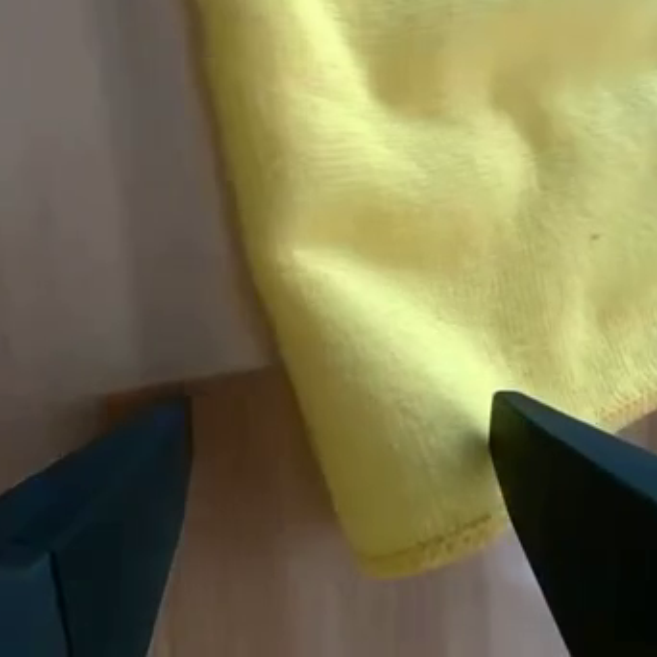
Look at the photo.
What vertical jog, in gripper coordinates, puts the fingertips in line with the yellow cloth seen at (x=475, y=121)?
up 1.9in

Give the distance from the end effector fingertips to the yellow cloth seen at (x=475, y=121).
roughly 2.6in

